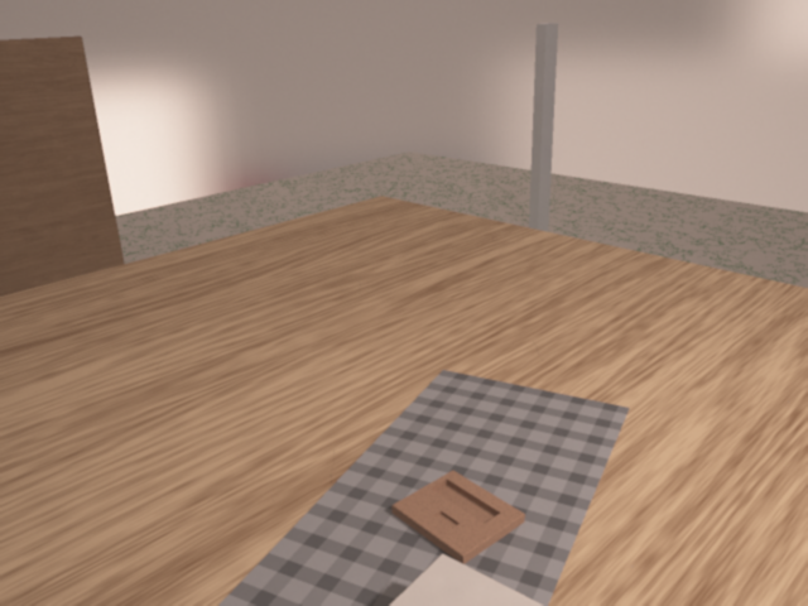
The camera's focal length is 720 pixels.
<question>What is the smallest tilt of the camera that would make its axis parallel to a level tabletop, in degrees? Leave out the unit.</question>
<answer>22</answer>
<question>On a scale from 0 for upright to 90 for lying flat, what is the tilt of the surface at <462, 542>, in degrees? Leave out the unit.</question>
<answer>90</answer>
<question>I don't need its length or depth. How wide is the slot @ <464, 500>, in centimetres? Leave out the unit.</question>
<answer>1.9</answer>
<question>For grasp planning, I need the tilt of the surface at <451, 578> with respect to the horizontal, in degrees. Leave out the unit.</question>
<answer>0</answer>
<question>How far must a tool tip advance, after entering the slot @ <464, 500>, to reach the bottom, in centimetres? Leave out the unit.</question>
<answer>0.6</answer>
